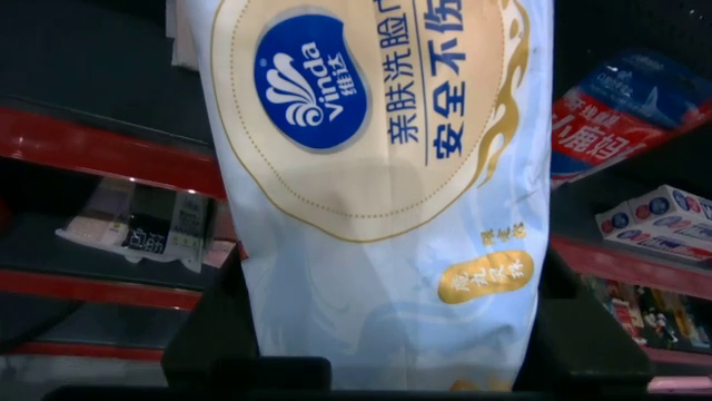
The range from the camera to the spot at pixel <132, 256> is 61.6 centimetres.
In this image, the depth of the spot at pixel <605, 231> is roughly 48.5 centimetres.
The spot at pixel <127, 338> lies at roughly 92.2 centimetres from the camera.
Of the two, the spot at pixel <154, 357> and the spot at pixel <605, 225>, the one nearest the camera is the spot at pixel <605, 225>.
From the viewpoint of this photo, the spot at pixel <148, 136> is 29.8 centimetres away.
